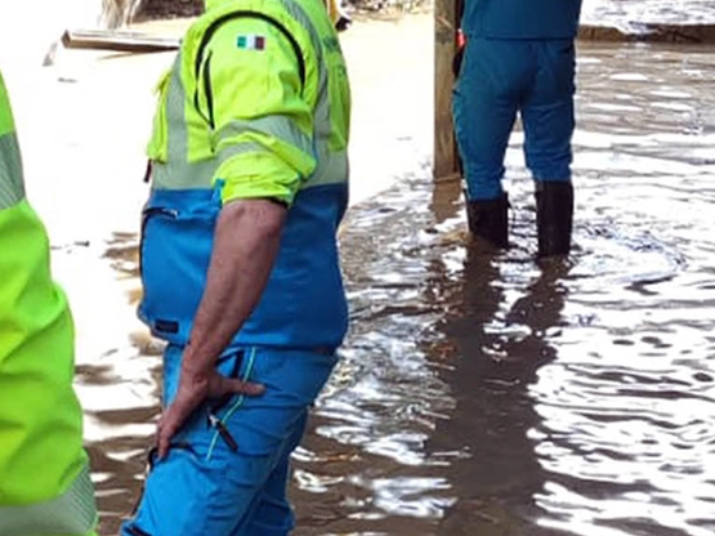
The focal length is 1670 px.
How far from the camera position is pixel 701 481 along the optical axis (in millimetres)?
4869

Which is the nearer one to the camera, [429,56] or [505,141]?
[505,141]

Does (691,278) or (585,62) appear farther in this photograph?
(585,62)

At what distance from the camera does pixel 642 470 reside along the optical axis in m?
4.94

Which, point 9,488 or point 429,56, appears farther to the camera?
point 429,56

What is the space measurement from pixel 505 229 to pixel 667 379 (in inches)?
66.2

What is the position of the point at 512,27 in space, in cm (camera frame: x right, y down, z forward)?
(63, -98, 687)

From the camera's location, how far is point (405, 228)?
25.2 feet

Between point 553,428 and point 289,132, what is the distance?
2.47 meters

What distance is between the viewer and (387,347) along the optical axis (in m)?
6.07

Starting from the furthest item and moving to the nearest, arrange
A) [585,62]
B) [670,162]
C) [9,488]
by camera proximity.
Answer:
[585,62]
[670,162]
[9,488]

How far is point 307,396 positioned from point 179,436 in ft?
0.93

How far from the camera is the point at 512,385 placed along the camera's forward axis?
567 centimetres

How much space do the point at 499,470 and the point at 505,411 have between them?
0.50 meters

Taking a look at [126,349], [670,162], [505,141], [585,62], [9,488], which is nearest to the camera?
[9,488]

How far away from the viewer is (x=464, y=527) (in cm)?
456

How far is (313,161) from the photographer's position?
3100 millimetres

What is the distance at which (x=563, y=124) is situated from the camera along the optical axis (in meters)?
7.04

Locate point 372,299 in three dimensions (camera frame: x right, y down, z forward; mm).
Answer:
(60, 124, 6631)

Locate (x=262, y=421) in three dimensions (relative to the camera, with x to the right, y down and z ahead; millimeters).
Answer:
(-179, 288, 3138)

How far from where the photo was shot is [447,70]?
8236mm

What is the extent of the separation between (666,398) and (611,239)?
6.55 ft

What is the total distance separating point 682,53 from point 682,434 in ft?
22.5
